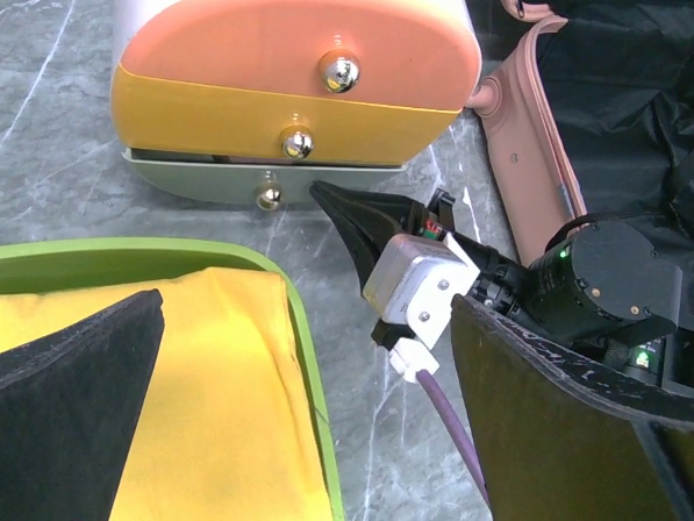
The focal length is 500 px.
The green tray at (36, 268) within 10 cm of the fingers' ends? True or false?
false
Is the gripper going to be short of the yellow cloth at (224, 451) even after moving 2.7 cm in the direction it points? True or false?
false
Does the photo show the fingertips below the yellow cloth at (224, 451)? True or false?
false
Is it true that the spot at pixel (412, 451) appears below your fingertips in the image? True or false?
true
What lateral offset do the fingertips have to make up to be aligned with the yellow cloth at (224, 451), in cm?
left: 5.6
